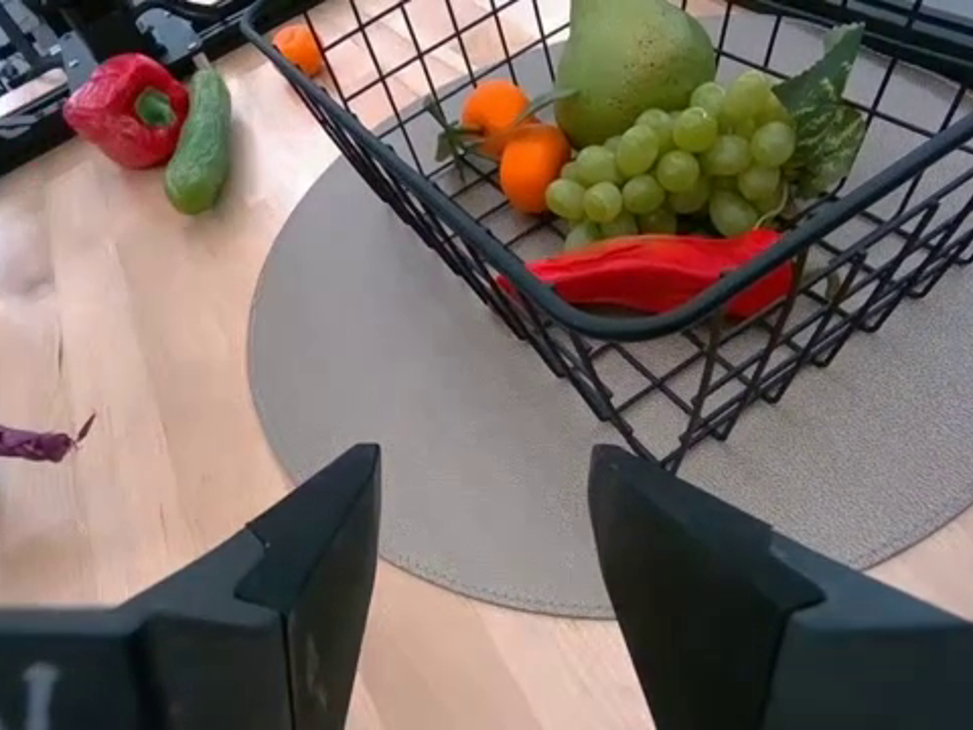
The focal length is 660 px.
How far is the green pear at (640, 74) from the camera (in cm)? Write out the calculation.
Physical span: about 7.5 cm
Endpoints: (556, 74), (714, 74)
Span in the image = 714 - 556 = 158 px
Distance from the camera = focal length * physical span / span in the image = 660 * 7.5 / 158 = 31.3 cm
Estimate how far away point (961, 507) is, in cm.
21.4
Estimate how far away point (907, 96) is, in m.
0.34
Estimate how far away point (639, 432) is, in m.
0.26
